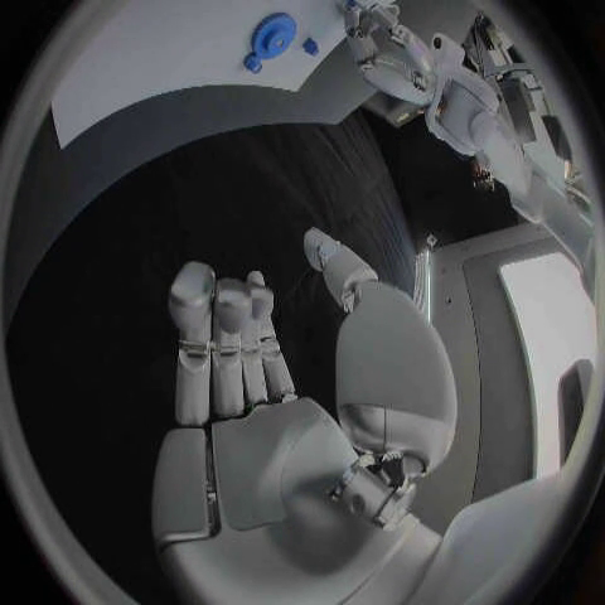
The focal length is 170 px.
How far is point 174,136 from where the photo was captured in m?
0.176

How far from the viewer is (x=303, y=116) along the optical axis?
0.394 metres

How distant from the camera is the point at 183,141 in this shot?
0.661 feet
